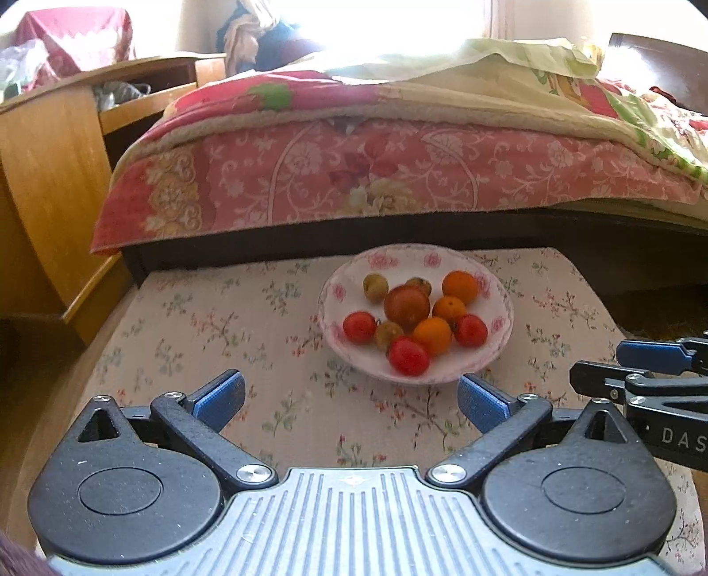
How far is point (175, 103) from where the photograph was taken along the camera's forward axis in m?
0.385

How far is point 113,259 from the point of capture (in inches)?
28.49

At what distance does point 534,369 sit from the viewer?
268 mm

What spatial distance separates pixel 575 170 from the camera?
345 millimetres

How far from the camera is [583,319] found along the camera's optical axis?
0.994 feet

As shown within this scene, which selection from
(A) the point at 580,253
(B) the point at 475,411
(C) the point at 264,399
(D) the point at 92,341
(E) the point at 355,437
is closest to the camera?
(B) the point at 475,411

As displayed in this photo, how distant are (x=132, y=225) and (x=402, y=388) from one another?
37.3 centimetres

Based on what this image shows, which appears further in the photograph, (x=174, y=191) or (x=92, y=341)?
(x=92, y=341)

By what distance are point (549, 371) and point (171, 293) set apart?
1.405 feet

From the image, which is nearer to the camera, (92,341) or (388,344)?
(388,344)

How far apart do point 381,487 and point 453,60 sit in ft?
1.529

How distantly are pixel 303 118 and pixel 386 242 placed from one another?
0.180 metres

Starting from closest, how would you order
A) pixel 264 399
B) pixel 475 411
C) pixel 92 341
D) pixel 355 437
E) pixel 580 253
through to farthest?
pixel 475 411 → pixel 355 437 → pixel 264 399 → pixel 580 253 → pixel 92 341

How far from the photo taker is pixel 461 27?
1558mm

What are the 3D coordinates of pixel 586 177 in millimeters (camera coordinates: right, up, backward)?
(319, 168, -351)

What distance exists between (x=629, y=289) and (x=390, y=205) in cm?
50.0

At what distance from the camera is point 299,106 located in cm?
31.8

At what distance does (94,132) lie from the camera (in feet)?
1.887

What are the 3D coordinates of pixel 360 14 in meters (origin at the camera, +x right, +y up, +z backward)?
(0.049, 2.159, -1.827)

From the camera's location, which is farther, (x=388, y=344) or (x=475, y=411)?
(x=388, y=344)

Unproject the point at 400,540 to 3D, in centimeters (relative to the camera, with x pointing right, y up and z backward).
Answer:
(0.8, -3.9, -4.3)

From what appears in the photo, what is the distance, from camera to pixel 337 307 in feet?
1.043

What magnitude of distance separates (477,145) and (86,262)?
0.859m
